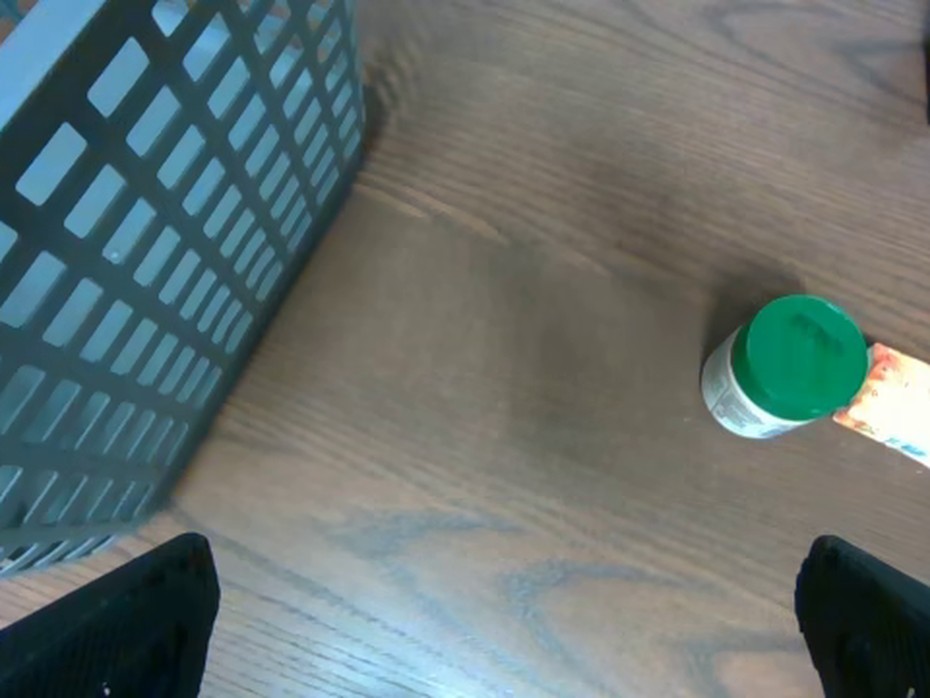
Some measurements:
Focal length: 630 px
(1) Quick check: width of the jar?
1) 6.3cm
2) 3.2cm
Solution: 1) 6.3cm
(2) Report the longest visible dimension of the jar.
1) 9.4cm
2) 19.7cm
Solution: 1) 9.4cm
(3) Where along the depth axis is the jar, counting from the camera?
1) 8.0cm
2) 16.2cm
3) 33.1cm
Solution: 3) 33.1cm
